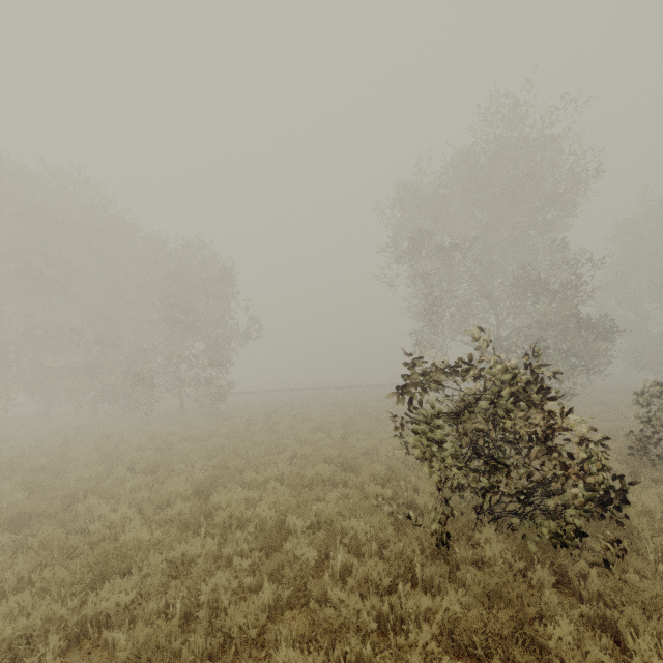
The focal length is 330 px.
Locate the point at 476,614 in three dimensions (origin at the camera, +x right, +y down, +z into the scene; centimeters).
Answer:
(168, 329, 385)

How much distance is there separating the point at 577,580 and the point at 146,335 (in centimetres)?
2536

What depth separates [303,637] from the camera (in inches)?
159

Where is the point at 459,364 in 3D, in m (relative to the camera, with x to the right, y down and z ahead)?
(2.04, 0.52, 5.30)

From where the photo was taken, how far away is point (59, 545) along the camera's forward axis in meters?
5.71

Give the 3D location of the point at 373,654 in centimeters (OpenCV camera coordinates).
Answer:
(48, 367, 377)

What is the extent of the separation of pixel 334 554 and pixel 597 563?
4.08 meters

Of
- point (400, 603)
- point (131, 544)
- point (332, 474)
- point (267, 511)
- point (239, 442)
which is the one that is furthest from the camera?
point (239, 442)

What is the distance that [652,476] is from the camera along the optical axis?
26.2ft

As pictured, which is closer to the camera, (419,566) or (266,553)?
(419,566)

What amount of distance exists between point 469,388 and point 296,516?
171 inches

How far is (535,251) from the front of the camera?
21.3 metres

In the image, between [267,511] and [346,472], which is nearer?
[267,511]

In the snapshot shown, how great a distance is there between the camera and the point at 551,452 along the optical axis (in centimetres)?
443

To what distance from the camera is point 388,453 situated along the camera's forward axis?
1034 cm

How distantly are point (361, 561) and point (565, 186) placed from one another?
69.7ft

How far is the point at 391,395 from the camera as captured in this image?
564 cm

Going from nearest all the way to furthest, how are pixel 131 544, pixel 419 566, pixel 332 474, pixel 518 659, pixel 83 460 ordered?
pixel 518 659, pixel 419 566, pixel 131 544, pixel 332 474, pixel 83 460

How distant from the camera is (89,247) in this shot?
20359 mm

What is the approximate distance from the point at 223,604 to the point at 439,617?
2748mm

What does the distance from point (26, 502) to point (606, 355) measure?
27.0 m

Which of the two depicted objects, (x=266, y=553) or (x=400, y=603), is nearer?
(x=400, y=603)

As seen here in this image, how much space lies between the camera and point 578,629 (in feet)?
13.2
